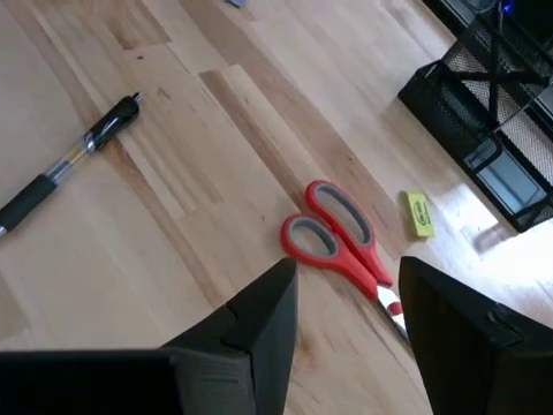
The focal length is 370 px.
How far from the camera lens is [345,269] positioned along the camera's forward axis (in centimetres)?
27.7

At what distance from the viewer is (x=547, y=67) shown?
349mm

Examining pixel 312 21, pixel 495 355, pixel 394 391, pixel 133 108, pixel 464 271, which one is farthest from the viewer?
pixel 312 21

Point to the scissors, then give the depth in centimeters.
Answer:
(341,244), 28.4 centimeters

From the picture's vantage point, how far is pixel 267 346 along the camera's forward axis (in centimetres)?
6.5

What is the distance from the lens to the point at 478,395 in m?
0.062

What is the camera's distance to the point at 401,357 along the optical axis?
0.870ft

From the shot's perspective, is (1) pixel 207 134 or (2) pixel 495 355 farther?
(1) pixel 207 134

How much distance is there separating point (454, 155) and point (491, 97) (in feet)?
0.243

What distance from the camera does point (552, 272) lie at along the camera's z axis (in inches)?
14.05

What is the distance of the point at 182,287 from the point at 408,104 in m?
0.310

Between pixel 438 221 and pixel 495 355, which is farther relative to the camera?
pixel 438 221

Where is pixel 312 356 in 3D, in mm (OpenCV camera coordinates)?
(25, 100, 248)

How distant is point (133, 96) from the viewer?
293 mm

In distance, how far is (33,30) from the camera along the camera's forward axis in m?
0.303

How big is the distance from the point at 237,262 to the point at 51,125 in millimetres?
157

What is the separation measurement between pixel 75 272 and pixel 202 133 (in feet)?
0.445

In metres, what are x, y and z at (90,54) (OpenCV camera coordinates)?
(-0.144, -0.120, 0.308)
